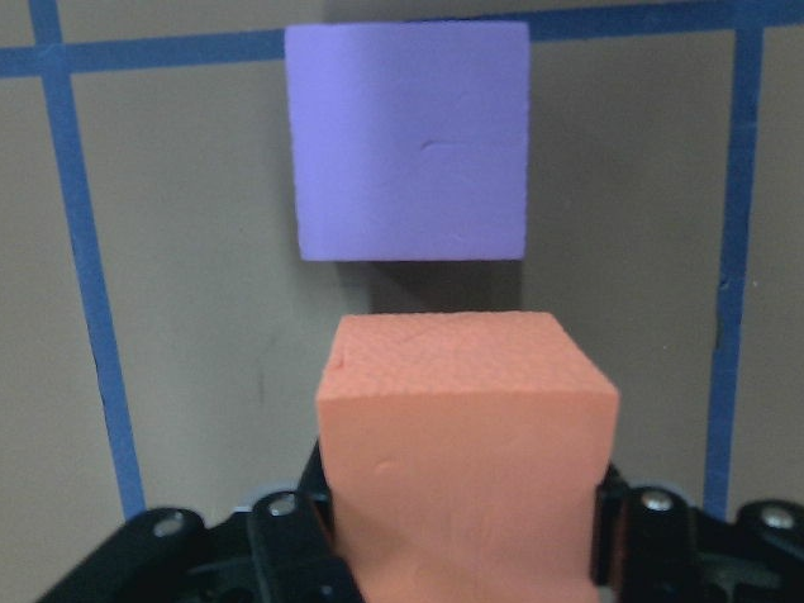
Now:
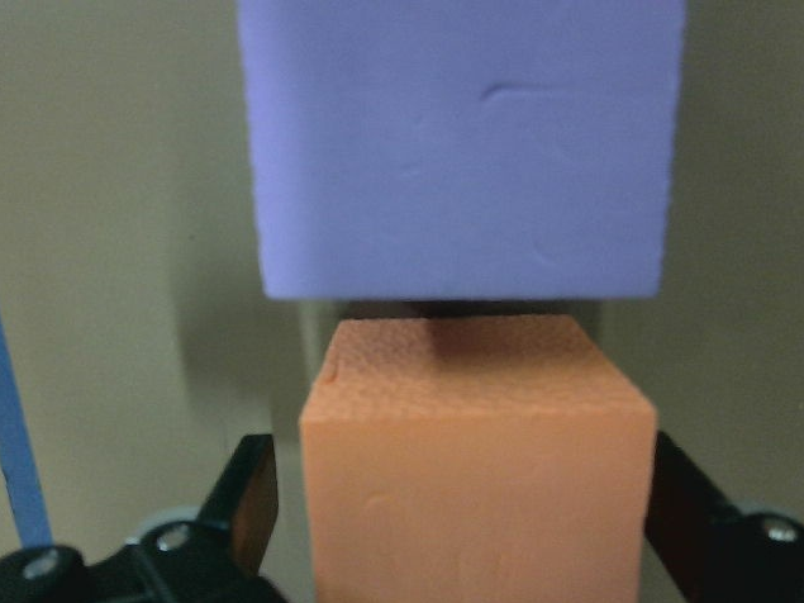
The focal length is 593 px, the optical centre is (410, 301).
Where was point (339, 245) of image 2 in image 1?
[343, 229]
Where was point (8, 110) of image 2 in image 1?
[115, 143]
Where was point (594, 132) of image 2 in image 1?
[483, 166]
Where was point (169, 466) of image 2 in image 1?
[220, 393]
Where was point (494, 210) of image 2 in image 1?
[429, 210]
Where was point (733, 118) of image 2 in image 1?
[610, 146]
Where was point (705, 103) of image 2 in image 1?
[591, 136]
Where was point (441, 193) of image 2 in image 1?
[400, 200]
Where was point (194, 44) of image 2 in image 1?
[243, 99]
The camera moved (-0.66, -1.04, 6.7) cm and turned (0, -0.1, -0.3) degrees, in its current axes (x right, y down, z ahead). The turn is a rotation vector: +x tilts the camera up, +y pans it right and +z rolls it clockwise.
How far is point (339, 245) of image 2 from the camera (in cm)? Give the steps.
Same point in image 1: (343, 229)
Lens distortion: small
With the camera's turn undone = (343, 229) rotated by (0, 0.1, 0.3) degrees = (344, 229)
Disparity in y = 229 - 245 = -16 px
Pixels from centre = 229 - 301 = -72 px
Depth = (focal length · move down - pixels from centre · move ahead) / disparity = (593 · (-1.04) - (-72) · 6.7) / (-16) = (-616.72 - (-482.4)) / (-16) = -134.32 / (-16) = 8.4 cm
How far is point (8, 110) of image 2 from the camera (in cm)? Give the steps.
Same point in image 1: (115, 143)
Lens distortion: small
With the camera's turn undone = (115, 143) rotated by (0, 0.1, 0.3) degrees = (117, 142)
Disparity in x = 117 - 8 = 109 px
Pixels from centre = 117 - 410 = -293 px
Depth = (focal length · move right - pixels from centre · move ahead) / disparity = (593 · (-0.66) - (-293) · 6.7) / 109 = (-391.38 - (-1963.1)) / 109 = 1571.72 / 109 = 14.4 cm
